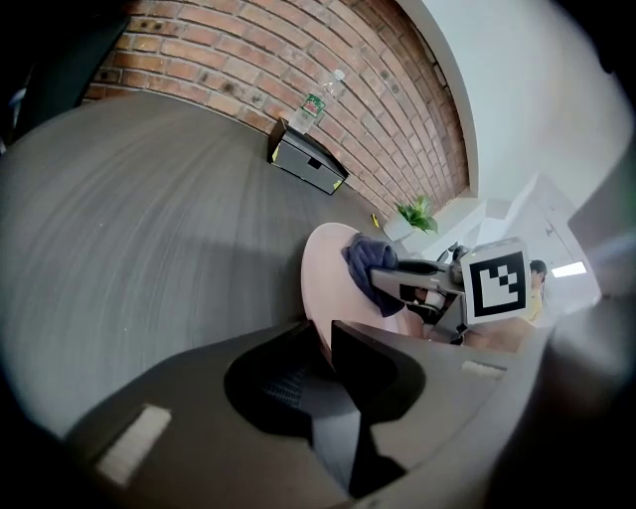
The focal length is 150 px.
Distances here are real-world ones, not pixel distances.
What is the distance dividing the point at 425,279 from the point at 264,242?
0.189m

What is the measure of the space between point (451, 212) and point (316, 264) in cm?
143.6

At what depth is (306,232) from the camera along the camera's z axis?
0.759ft

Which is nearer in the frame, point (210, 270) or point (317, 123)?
point (210, 270)

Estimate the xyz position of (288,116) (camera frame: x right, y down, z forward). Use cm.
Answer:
(-10.0, -44.8, 40.1)

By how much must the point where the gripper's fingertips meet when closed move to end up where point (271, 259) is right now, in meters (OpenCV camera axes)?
(-0.058, -0.043, 0.048)

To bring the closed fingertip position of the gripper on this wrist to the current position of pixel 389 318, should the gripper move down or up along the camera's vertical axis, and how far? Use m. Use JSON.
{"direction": "down", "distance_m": 0.052}

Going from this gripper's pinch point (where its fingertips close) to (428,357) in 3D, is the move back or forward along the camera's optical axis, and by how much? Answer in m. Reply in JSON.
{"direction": "back", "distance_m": 0.065}

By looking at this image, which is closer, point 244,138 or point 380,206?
point 244,138

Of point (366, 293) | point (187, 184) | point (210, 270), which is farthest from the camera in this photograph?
point (366, 293)

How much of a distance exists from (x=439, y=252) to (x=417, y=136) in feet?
3.823

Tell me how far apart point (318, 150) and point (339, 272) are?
1.397 ft

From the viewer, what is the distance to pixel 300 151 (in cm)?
30.1

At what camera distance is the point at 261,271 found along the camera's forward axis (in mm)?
141

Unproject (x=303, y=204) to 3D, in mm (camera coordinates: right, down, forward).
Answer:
(-29, -88, 281)

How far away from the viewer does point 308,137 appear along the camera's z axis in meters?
0.425

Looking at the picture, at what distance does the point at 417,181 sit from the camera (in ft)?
2.511

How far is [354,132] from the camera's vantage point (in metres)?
0.494

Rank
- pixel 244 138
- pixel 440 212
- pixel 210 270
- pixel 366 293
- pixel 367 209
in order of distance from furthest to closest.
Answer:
pixel 440 212
pixel 367 209
pixel 244 138
pixel 366 293
pixel 210 270

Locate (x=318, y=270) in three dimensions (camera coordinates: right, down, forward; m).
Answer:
(0.000, 0.023, 0.161)

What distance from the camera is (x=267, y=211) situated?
201 millimetres

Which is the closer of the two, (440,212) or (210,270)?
(210,270)

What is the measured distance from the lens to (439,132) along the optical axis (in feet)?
1.697

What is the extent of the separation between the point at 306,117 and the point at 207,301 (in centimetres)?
51.4

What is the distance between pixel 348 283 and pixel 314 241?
77 millimetres

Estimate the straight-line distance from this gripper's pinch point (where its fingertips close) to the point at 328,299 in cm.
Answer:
4.3

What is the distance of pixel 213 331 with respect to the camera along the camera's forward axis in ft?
0.278
